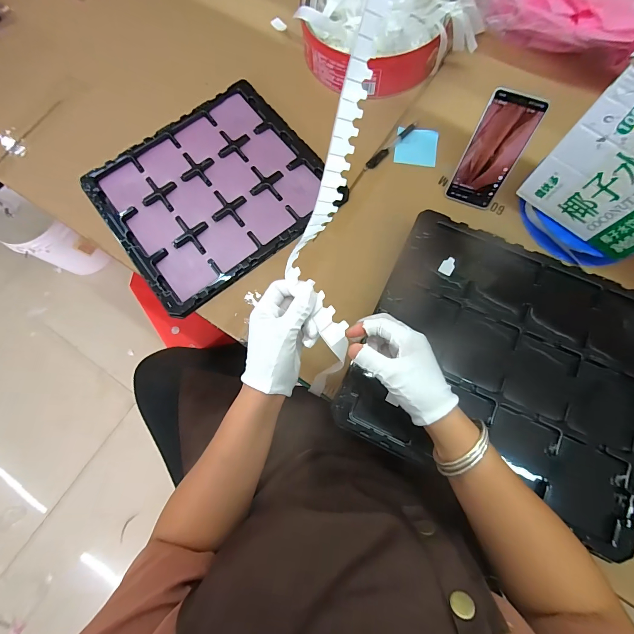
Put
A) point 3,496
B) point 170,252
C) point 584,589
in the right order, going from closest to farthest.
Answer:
point 584,589, point 170,252, point 3,496

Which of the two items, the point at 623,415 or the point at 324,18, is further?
the point at 324,18

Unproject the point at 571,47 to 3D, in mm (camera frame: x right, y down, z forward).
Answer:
(471, -500, 602)

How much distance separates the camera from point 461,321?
1.479ft

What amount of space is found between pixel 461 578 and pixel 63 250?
4.734 feet

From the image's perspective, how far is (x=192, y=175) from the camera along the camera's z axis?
602mm

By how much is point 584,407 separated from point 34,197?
0.994m

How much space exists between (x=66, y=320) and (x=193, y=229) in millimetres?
1134

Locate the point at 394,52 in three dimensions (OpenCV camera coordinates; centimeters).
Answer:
(13.5, -46.2, 56.6)

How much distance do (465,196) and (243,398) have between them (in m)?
0.495

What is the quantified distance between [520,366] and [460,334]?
0.277ft

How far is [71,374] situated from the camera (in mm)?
1356

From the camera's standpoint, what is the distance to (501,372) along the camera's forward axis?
1.408 ft

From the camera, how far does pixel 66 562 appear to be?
1.104 meters

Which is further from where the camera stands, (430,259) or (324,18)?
(324,18)

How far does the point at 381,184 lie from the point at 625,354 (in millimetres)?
459

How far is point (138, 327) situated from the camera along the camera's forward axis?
54.33 inches

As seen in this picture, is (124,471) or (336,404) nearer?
(336,404)

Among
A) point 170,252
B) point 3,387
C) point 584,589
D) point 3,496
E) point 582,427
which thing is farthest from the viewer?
point 3,387

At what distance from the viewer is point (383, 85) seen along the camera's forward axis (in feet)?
2.000

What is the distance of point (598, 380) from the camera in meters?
0.420

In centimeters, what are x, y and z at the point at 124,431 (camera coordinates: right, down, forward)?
(-73.8, 43.9, 124.9)

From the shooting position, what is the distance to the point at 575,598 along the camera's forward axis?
279mm
